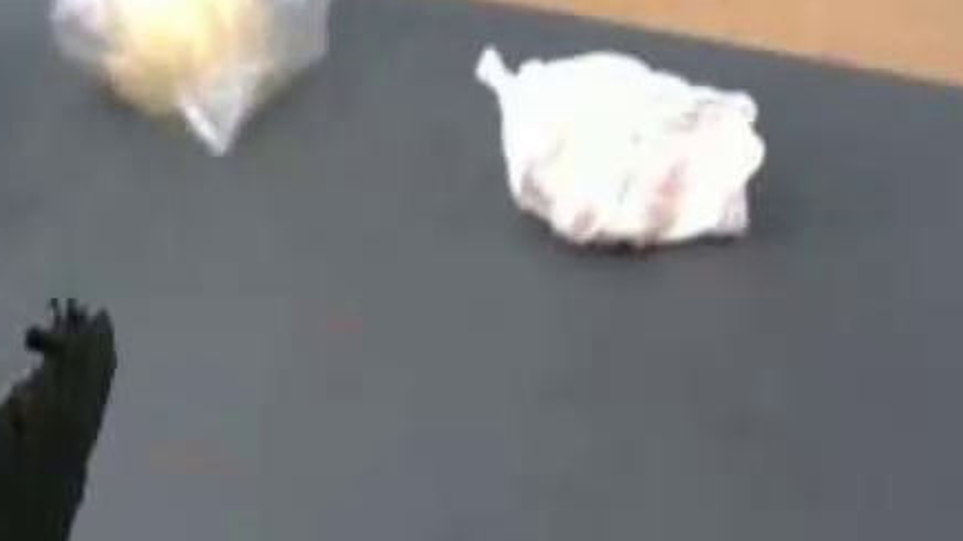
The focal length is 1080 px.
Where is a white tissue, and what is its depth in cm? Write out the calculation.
Pixel: (626, 155)
Edges: (504, 145), (762, 154)
Size in the image = sqrt((762 - 504)^2 + (154 - 145)^2) = 258 px
Real size ≈ 8.9 cm
Distance from the camera = focal length * real size / size in the image = 1080 * 8.9 / 258 = 37.3 cm
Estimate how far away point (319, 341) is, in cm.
35.0
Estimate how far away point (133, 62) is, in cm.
44.7
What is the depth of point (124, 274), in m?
0.380
